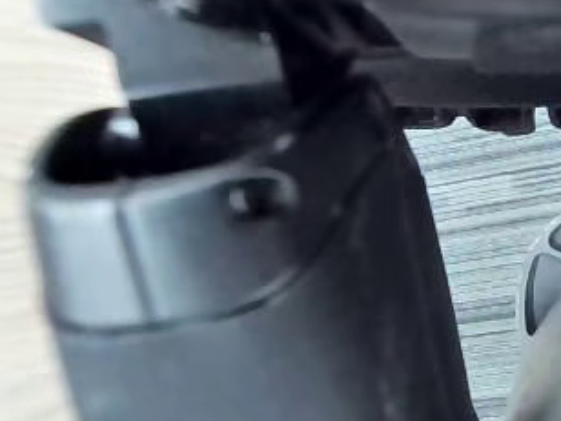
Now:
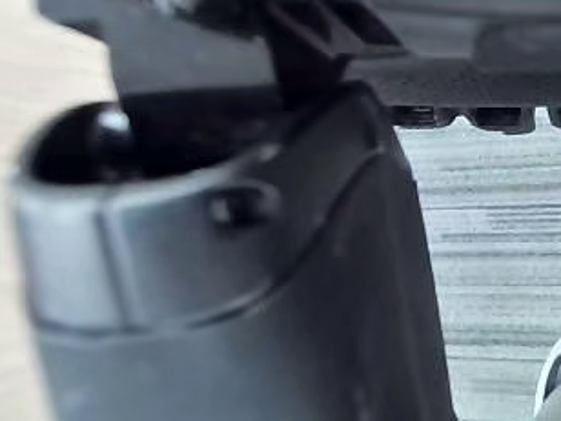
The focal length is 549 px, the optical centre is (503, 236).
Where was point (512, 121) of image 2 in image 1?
on the gripper
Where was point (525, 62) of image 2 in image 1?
on the gripper
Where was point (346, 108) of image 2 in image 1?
on the gripper
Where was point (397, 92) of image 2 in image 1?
on the gripper
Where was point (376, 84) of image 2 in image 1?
on the gripper
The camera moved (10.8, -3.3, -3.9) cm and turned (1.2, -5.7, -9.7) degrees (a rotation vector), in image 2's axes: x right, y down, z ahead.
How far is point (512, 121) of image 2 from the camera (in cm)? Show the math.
In image 1: it moves with the camera, so can't triangulate
Estimated depth ≈ 11.4 cm
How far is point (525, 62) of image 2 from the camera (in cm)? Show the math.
In image 1: it moves with the camera, so can't triangulate
Estimated depth ≈ 6.7 cm
